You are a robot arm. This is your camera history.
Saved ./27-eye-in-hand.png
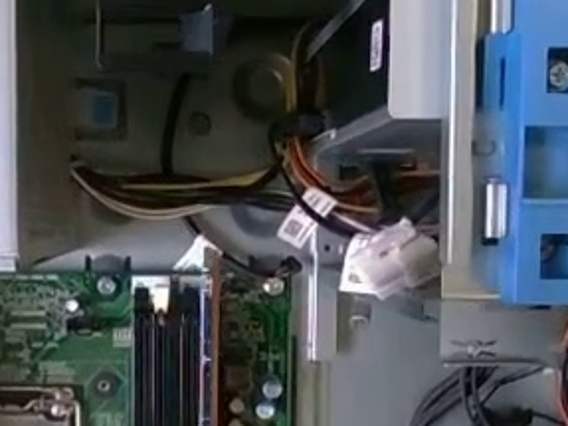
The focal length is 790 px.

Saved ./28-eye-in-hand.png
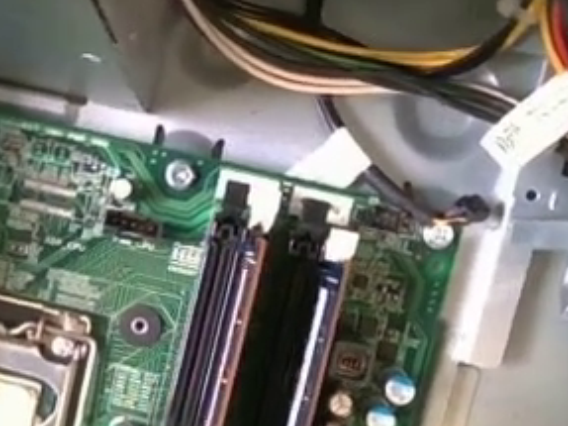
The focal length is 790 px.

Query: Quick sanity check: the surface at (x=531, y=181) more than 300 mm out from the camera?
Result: Nope.
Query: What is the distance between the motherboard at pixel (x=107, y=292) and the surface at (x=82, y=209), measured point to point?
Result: My estimate is 24 mm.
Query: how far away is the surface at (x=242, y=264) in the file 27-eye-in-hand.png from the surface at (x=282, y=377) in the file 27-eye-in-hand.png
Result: Somewhere around 53 mm.
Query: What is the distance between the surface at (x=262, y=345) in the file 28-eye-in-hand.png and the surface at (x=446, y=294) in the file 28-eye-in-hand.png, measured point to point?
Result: Straight line: 57 mm.
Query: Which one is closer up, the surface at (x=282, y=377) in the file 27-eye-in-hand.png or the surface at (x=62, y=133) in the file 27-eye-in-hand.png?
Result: The surface at (x=62, y=133) in the file 27-eye-in-hand.png is the nearer one.
